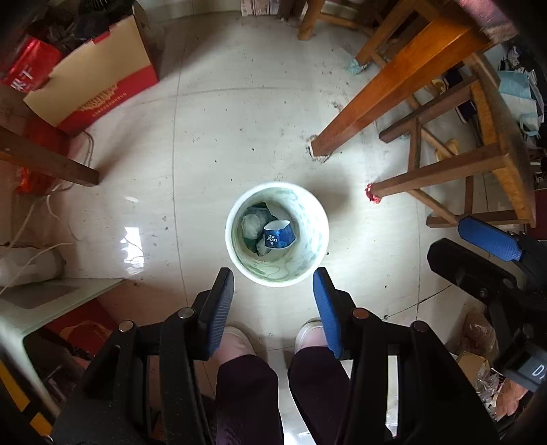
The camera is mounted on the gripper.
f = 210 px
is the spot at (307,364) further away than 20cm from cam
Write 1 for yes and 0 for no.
1
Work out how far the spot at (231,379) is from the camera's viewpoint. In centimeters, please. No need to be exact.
38cm.
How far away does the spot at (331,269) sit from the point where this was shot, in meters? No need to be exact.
0.56m.
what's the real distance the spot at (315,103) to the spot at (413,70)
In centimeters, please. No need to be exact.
44cm.
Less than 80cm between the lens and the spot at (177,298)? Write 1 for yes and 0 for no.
1
